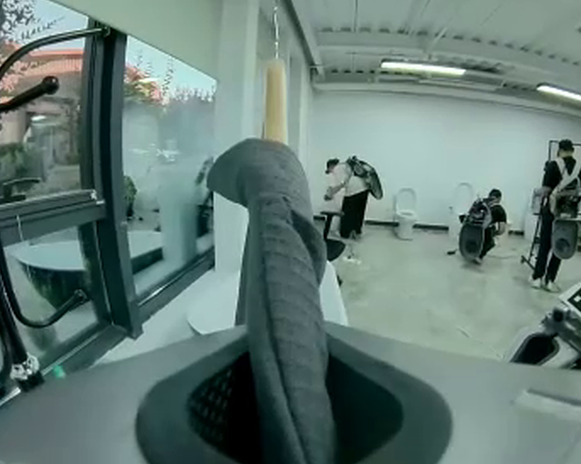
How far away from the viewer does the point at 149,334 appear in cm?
111.6

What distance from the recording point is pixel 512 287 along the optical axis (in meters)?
2.355

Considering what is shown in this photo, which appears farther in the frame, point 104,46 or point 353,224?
point 353,224

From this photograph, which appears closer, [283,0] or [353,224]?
[283,0]

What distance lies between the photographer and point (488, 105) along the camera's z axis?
3434 mm

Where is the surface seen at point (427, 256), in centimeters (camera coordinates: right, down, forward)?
(185.9, 36.3, 326.7)

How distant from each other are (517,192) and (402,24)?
3604 mm

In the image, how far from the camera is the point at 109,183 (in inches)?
33.35

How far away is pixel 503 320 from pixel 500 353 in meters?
0.479

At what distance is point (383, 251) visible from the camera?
11.244 ft

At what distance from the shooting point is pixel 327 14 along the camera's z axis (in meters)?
2.188

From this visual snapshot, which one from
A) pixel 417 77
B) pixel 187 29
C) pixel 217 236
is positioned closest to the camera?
pixel 187 29

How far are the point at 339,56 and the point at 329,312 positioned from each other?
12.019ft

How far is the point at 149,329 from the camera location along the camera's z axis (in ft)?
3.766

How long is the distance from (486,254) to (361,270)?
2090mm

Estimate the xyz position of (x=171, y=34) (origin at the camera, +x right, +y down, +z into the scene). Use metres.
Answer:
(-0.555, -0.906, 0.912)

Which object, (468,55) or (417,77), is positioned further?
(417,77)

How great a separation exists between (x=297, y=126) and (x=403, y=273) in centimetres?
221.2

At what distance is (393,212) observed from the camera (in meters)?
4.211

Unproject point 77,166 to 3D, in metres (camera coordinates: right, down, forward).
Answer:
(-0.789, -0.221, 0.756)

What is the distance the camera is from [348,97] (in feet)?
12.798

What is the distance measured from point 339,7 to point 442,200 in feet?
11.309

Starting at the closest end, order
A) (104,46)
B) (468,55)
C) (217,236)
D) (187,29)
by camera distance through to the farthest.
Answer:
(104,46)
(187,29)
(217,236)
(468,55)
